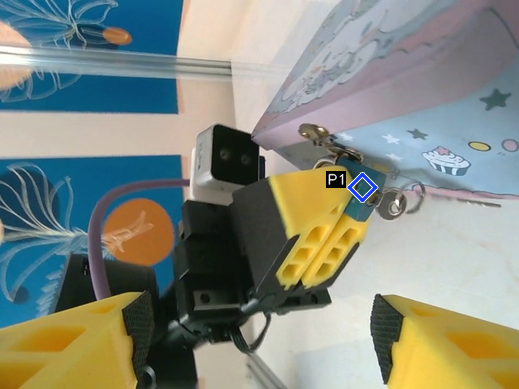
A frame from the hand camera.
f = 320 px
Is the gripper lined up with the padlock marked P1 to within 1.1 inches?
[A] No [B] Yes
[A] No
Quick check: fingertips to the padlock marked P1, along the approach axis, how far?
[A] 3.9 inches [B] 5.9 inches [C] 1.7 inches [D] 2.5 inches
[D] 2.5 inches
